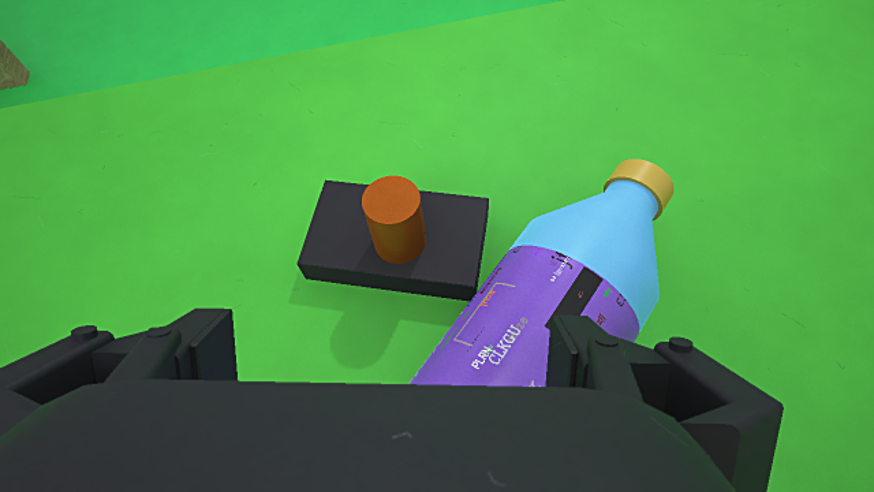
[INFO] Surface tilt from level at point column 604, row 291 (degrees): 24 deg
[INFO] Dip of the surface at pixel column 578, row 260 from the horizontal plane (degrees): 3 deg
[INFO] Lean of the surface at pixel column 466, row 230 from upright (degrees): 90 deg
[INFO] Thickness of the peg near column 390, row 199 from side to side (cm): 2.7cm
